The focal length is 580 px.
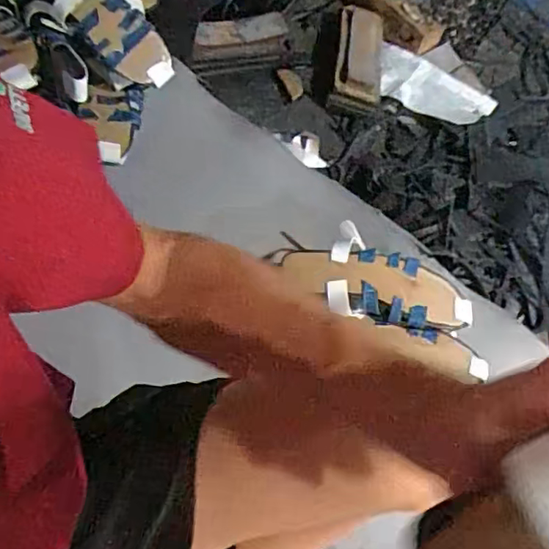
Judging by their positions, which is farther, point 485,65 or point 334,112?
point 485,65

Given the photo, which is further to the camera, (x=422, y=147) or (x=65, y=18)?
(x=422, y=147)

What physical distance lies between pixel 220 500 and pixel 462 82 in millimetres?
955

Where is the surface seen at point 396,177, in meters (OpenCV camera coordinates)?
(0.203, -0.161, 0.949)

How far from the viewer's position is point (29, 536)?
39.6cm

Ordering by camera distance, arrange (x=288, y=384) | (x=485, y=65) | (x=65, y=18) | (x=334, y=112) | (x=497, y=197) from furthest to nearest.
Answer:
(x=485, y=65)
(x=334, y=112)
(x=497, y=197)
(x=65, y=18)
(x=288, y=384)

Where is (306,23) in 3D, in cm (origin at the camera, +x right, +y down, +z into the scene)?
(6.0, -46.7, 106.6)

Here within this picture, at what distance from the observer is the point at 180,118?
2.991 ft

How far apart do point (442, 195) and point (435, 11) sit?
1.614 ft

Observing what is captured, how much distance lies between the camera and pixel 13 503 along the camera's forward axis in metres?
0.38

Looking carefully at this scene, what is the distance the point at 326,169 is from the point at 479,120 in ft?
1.01

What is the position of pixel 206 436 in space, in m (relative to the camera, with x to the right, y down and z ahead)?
(-0.051, 0.123, 0.441)

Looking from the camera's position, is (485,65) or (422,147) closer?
(422,147)

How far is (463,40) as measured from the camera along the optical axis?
116.1 centimetres

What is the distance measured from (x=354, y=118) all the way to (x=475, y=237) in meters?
0.32

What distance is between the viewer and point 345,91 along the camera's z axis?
102.0 cm

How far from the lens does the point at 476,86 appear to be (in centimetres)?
112.0

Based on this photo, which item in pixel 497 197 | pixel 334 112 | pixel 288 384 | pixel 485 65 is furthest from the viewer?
pixel 485 65

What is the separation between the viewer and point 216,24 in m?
0.95

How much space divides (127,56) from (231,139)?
19.4 centimetres

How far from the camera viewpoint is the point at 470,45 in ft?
3.80

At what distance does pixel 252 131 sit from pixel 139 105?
0.18 meters

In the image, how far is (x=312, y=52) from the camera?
103.7 cm
